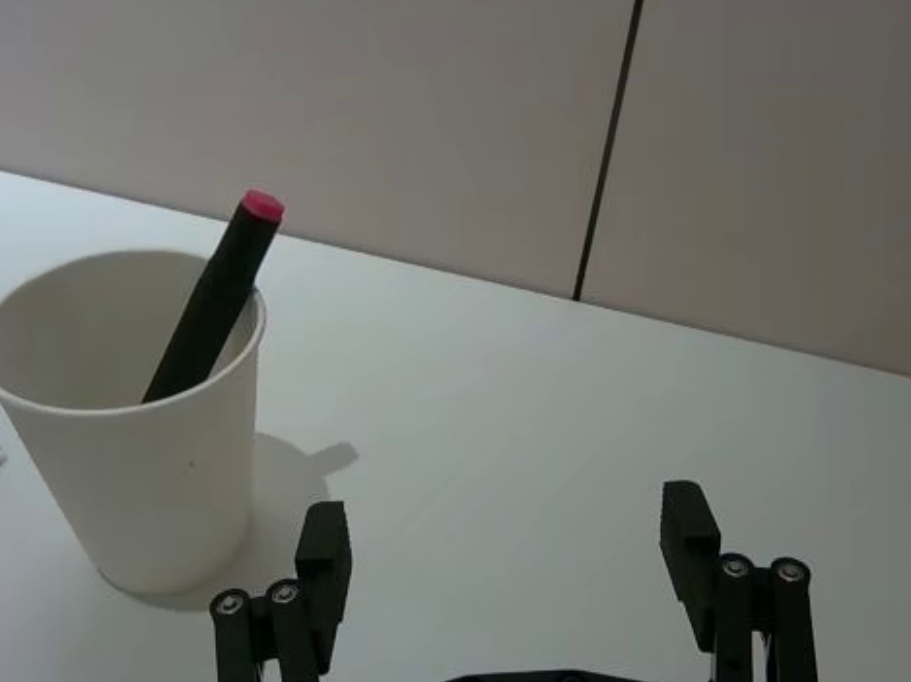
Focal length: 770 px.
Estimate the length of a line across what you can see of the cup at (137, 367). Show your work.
Actual size ≈ 13.5 cm
Endpoints: (70, 260), (246, 540)
Size in the image = sqrt((246 - 70)^2 + (540 - 260)^2) = 331 px
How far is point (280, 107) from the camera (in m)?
0.465
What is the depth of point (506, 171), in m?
0.455
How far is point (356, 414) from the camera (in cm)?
39.9
